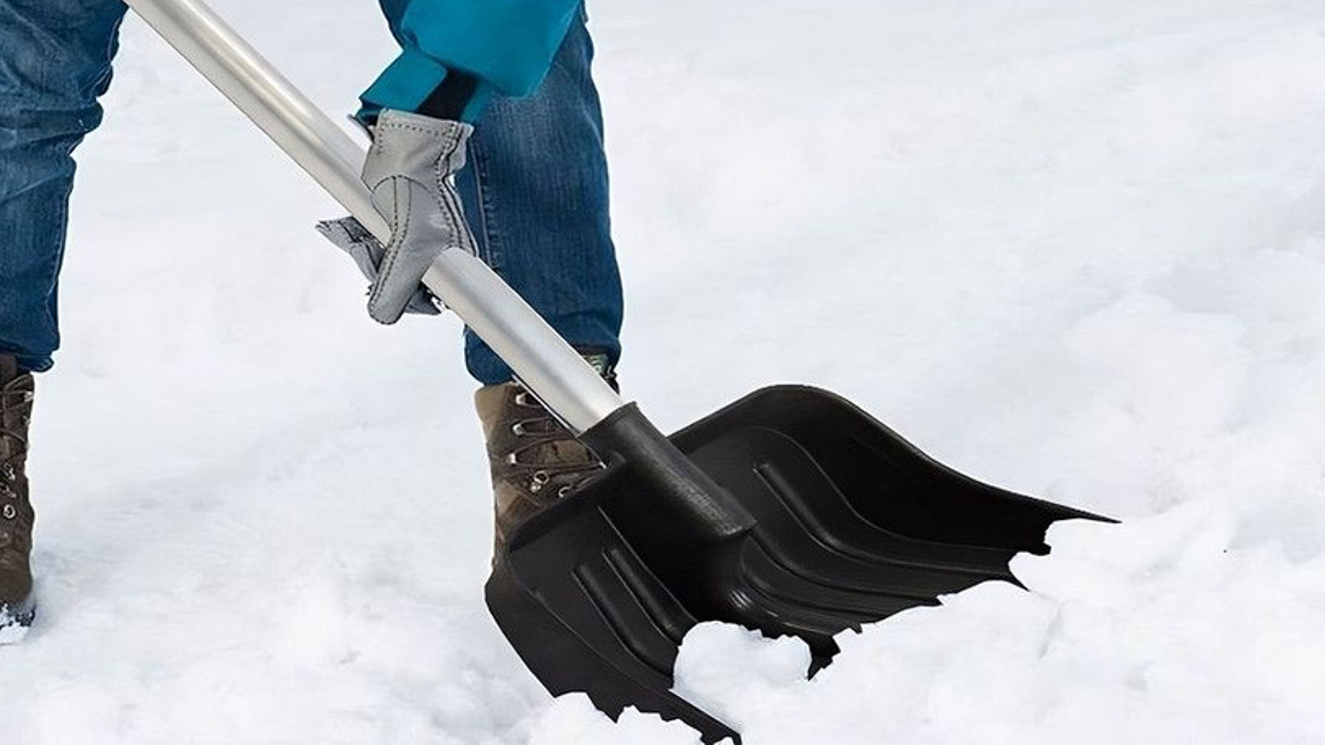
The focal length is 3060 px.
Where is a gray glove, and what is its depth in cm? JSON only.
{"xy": [406, 211], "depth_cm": 246.3}
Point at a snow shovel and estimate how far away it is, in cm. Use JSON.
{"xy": [654, 502], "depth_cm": 254.1}
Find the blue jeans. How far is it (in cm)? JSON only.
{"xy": [77, 36], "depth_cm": 276.6}
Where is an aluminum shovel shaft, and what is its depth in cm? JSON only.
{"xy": [302, 131], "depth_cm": 252.9}
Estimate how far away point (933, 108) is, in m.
4.014
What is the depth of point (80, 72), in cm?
277.3
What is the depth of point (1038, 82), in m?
4.076
